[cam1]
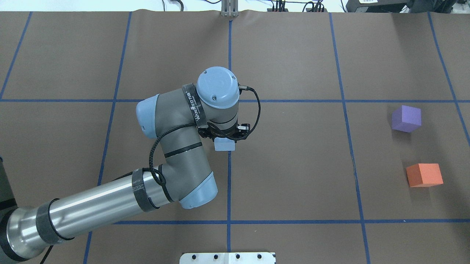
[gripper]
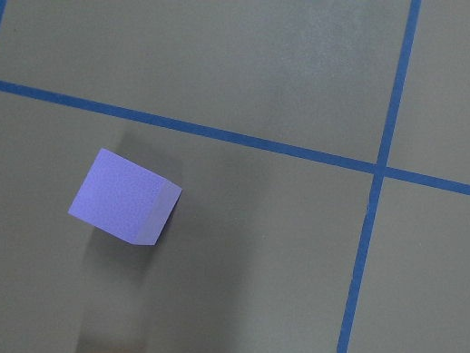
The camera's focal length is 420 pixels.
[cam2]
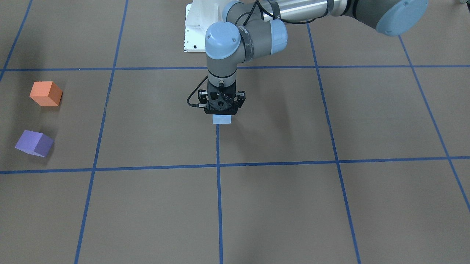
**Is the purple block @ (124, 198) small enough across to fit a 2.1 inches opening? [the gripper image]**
No

